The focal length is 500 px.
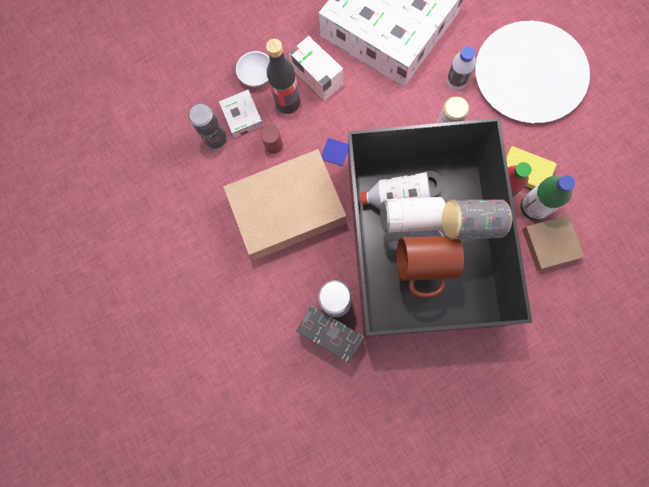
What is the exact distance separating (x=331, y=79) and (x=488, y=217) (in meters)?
0.481

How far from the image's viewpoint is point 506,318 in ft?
3.375

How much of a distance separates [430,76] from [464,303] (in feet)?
1.780

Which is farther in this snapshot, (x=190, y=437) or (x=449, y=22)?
(x=449, y=22)

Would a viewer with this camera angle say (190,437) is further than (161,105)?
No

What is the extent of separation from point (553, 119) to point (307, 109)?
56.5cm

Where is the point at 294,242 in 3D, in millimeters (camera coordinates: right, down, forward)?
(-67, -3, 1110)

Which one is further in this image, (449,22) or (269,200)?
(449,22)

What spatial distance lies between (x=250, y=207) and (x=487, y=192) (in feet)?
1.689

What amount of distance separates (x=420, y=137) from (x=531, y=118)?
303mm

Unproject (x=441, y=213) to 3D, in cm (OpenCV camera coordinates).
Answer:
(22.8, -5.9, 97.6)

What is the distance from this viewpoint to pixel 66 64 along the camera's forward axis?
49.10 inches

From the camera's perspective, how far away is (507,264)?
99.6 cm

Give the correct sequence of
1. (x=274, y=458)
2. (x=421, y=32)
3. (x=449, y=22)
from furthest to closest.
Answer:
(x=449, y=22), (x=421, y=32), (x=274, y=458)

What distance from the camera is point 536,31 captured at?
46.93 inches

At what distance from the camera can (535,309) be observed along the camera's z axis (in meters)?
1.075

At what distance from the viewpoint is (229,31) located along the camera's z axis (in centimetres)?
124.5

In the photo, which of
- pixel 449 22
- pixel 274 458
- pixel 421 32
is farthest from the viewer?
pixel 449 22

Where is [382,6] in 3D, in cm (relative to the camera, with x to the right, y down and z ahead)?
(13.2, -53.9, 113.8)

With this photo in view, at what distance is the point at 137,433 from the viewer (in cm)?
106.2

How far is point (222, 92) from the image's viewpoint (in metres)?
1.212

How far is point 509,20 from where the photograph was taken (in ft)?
3.988

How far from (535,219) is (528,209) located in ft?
0.136
